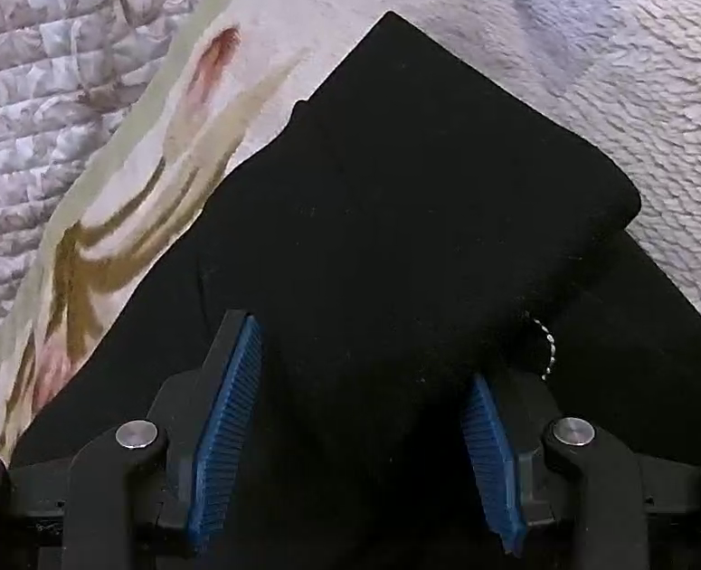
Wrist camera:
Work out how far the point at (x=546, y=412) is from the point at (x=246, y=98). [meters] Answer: 0.241 m
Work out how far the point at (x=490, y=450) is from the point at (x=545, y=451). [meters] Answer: 0.011 m
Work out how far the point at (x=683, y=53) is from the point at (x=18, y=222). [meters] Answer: 0.583 m
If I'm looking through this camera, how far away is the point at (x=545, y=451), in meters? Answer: 0.079 m
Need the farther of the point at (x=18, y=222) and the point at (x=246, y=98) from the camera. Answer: the point at (x=18, y=222)
